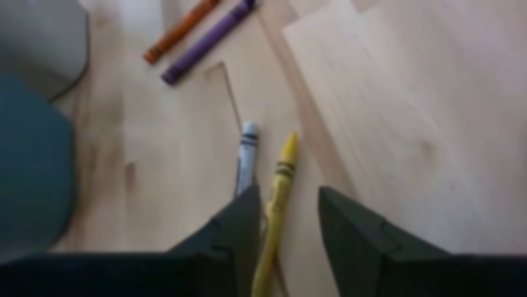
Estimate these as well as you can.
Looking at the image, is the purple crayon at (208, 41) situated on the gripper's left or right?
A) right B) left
B
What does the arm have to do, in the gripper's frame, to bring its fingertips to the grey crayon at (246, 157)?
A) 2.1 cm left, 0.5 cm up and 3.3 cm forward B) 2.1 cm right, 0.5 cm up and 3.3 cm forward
A
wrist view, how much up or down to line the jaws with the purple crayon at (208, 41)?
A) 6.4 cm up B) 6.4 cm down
A
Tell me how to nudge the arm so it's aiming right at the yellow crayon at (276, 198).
0.5 cm left and 0.8 cm down.
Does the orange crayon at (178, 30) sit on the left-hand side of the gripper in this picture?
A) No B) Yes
B
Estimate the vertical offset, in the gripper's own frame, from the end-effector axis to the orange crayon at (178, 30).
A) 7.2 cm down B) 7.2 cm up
B
